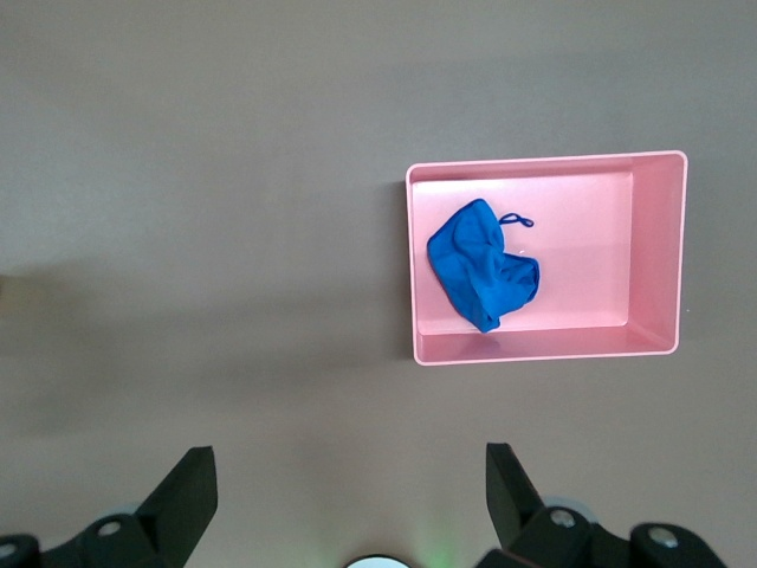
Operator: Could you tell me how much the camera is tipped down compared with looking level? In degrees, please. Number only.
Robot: 80
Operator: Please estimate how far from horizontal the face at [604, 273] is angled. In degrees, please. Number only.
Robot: 1
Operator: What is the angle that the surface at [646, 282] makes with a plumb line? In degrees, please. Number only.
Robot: 3
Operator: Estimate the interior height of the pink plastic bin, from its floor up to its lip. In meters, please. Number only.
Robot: 0.093
